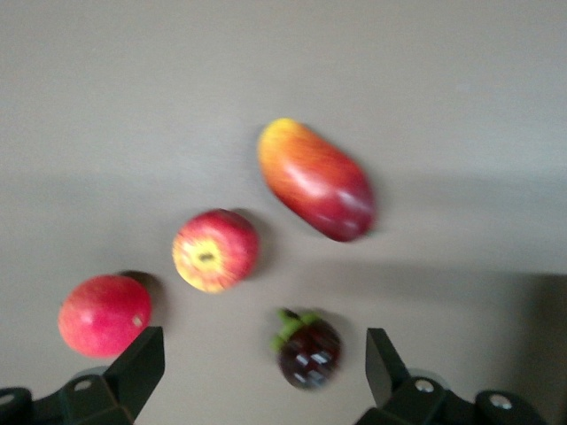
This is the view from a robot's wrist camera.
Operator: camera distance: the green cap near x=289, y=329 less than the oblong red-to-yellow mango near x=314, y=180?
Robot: no
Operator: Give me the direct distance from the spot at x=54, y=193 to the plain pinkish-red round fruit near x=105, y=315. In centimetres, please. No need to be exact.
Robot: around 16 cm
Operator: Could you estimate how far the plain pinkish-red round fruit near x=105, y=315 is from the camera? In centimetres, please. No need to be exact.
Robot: around 30 cm
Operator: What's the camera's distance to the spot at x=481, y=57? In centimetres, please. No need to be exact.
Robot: around 29 cm
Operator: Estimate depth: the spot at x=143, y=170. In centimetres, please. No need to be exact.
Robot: around 35 cm
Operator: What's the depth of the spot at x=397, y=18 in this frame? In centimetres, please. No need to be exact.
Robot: around 29 cm
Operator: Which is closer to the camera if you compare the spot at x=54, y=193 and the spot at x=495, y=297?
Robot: the spot at x=495, y=297
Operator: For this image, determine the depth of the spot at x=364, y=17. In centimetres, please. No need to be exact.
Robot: around 30 cm
